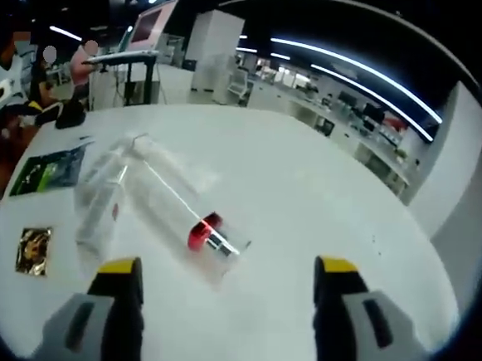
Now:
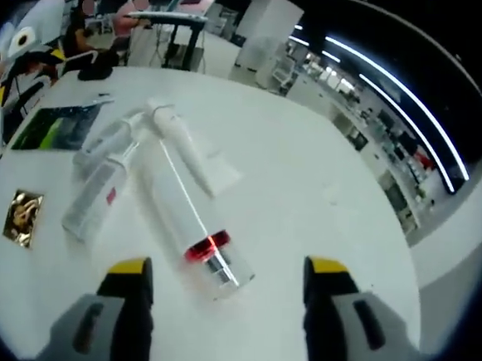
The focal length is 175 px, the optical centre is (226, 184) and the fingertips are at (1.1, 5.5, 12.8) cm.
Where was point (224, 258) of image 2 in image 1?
[220, 234]
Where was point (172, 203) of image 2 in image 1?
[166, 204]
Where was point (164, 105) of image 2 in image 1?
[141, 135]
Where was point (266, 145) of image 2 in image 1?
[236, 149]
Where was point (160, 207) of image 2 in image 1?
[157, 212]
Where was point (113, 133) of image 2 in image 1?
[104, 163]
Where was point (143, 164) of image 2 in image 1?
[137, 181]
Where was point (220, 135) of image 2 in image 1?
[193, 150]
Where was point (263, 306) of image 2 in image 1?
[268, 273]
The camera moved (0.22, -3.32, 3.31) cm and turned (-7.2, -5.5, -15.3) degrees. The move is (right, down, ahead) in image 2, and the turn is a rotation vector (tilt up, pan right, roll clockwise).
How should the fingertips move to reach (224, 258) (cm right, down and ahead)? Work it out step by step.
In image 1: (220, 234)
Lens distortion: small
Corrected for the turn = (220, 234) rotated by (7.2, 5.5, 15.3) degrees = (227, 210)
Parallax in y = 210 - 258 = -48 px
Pixels from centre = 210 - 184 = 26 px
Depth = (focal length · move down - pixels from centre · move ahead) / parallax = (175 · (-3.32) - 26 · 3.31) / (-48) = (-581 - 86.06) / (-48) = -667.06 / (-48) = 13.9 cm
Right of the camera ≈ -0.2 cm
Down from the camera ≈ 6.3 cm
Offset = (right, down, depth) - fingertips = (-0.2, 6.3, 13.9) - (1.1, 5.5, 12.8) = (-1.3, 0.8, 1.1) cm
If I closed now, would that point be between the fingertips? maybe
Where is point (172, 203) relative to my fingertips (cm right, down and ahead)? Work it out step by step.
In image 1: (166, 204)
Lens distortion: small
Corrected for the turn = (166, 204) rotated by (7.2, 5.5, 15.3) degrees = (184, 168)
Parallax in y = 168 - 203 = -35 px
Pixels from centre = 168 - 184 = -16 px
Depth = (focal length · move down - pixels from centre · move ahead) / parallax = (175 · (-3.32) - (-16) · 3.31) / (-35) = (-581 - (-52.96)) / (-35) = -528.04 / (-35) = 15.1 cm
Right of the camera ≈ -4.9 cm
Down from the camera ≈ 1.7 cm
Offset = (right, down, depth) - fingertips = (-4.9, 1.7, 15.1) - (1.1, 5.5, 12.8) = (-6.0, -3.8, 2.3) cm
If I closed now, would that point be between the fingertips? no
